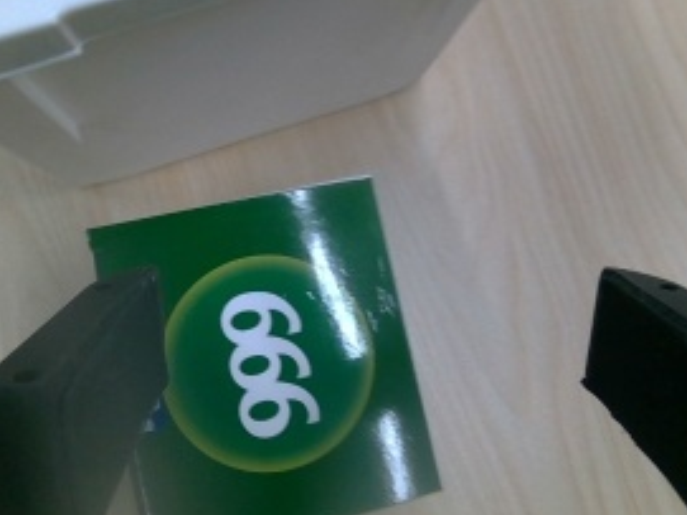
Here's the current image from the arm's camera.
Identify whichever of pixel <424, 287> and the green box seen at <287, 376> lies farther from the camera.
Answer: pixel <424, 287>
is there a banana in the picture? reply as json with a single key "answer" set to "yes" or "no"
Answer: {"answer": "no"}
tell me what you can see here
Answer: a shiny green square item with white digits inside a circle sits on a light wooden surface between two dark gripper fingers, with part of a pale grey container above it.
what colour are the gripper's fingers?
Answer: black
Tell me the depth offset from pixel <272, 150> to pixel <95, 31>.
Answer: -0.126 metres
